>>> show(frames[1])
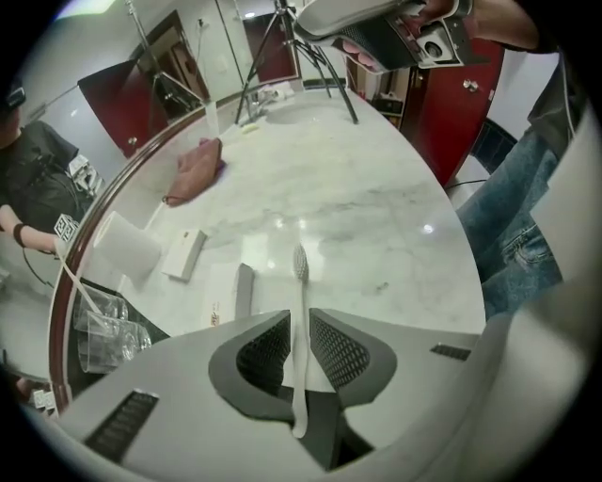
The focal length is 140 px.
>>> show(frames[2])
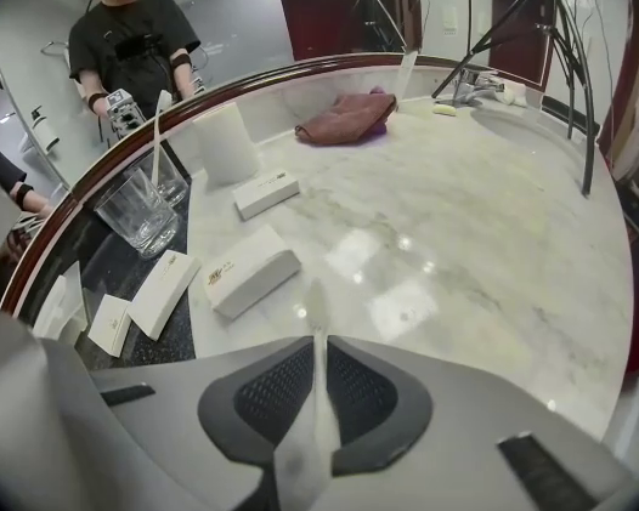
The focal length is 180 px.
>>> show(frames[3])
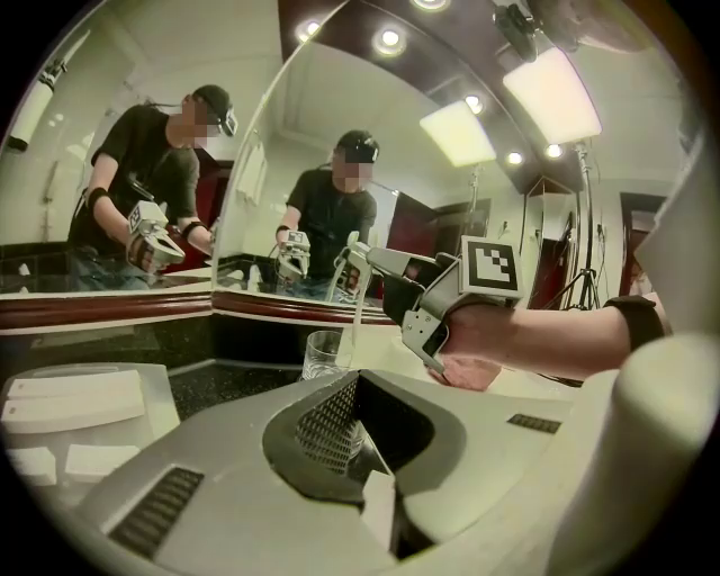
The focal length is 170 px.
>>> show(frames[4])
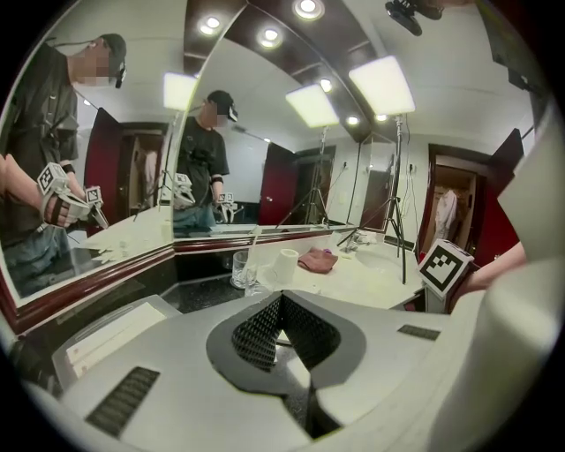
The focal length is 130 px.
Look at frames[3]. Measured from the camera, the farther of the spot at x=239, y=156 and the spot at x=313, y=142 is the spot at x=313, y=142.
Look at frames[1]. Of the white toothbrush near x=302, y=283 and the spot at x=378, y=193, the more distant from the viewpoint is the spot at x=378, y=193.
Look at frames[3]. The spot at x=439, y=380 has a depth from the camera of 0.339 meters.
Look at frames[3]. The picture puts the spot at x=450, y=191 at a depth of 1.756 meters.
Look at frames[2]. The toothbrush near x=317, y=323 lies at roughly 0.120 meters from the camera.
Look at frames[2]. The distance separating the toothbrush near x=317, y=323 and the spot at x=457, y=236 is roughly 0.136 meters.
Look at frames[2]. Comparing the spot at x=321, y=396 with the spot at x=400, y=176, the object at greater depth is the spot at x=400, y=176.
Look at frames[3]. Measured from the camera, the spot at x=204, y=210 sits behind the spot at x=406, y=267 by 1.213 meters.
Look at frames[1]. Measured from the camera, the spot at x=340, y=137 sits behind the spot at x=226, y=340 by 0.221 meters.
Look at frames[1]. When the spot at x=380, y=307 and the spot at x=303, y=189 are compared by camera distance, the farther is the spot at x=303, y=189.
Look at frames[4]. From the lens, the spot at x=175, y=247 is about 0.298 meters away.
